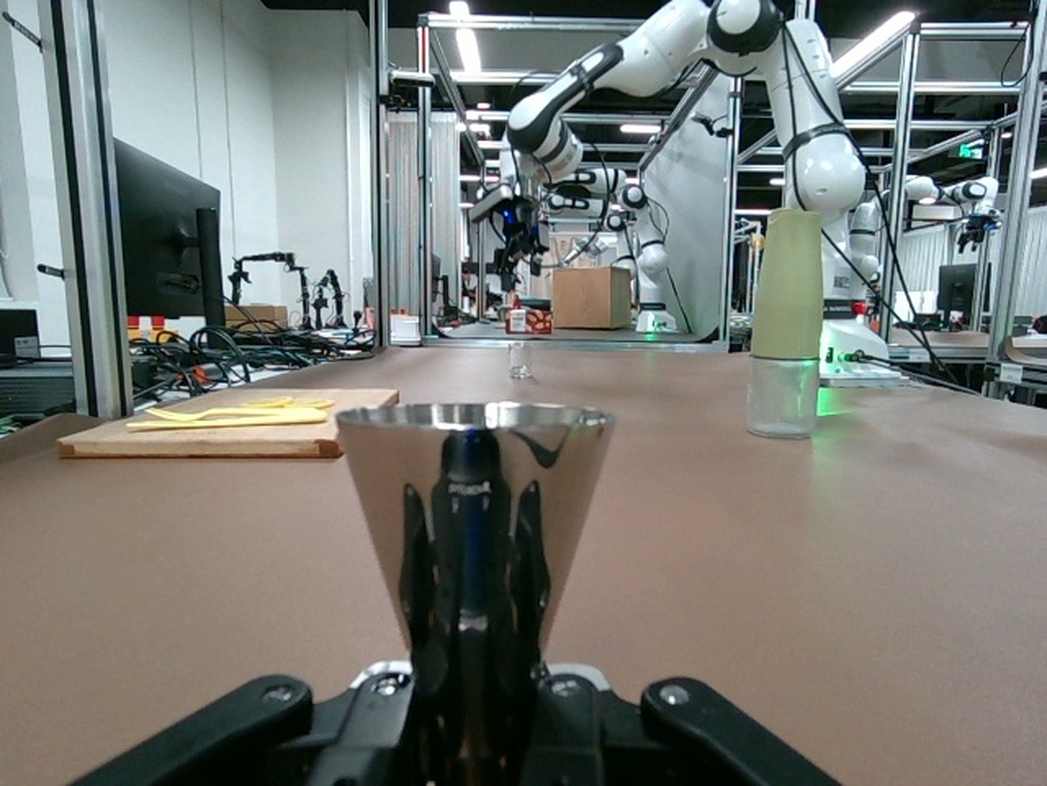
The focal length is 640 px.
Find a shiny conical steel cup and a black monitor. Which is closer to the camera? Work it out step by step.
Shiny conical steel cup: at (475, 490), depth ≈ 8.3 cm
Black monitor: at (169, 208), depth ≈ 132.4 cm
Comparison: 8.3 < 132.4
Closer to the camera: shiny conical steel cup
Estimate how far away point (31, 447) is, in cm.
56.5
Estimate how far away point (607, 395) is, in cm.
95.7
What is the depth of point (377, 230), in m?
1.843
